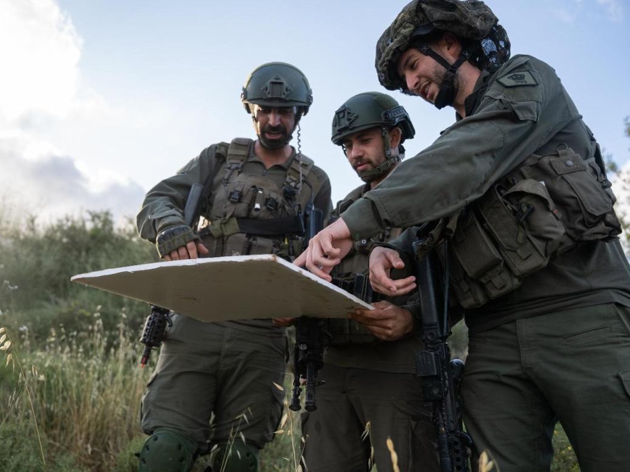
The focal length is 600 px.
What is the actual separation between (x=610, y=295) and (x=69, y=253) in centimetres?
1038

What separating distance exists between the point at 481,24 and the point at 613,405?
1623mm

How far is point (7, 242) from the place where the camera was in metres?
11.0

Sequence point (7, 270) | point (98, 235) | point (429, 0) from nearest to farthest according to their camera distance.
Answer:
point (429, 0) < point (7, 270) < point (98, 235)

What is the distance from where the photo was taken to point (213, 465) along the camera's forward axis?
11.6 ft

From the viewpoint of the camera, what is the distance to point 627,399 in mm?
2107

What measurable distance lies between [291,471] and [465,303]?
208cm

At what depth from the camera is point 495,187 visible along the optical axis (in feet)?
7.79

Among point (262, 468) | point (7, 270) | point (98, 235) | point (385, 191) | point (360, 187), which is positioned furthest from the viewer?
point (98, 235)

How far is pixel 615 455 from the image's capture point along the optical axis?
2102 mm

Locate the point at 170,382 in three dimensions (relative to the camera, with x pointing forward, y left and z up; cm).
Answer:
(355, 86, -87)

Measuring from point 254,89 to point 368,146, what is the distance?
103 centimetres

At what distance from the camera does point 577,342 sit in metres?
2.23

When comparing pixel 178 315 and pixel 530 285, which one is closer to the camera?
pixel 530 285

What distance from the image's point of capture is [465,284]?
2513 millimetres

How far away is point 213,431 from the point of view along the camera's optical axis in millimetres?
3636

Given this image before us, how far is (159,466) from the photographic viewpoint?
323 centimetres

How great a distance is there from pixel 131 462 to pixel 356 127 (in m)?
3.16

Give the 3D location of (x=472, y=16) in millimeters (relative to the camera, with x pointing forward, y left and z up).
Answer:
(2630, -682, 953)

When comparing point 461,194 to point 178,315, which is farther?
point 178,315

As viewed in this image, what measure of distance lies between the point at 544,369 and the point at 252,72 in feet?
9.55

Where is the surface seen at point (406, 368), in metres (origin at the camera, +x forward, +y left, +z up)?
(2.99, -0.45, -0.66)

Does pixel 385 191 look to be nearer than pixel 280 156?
Yes
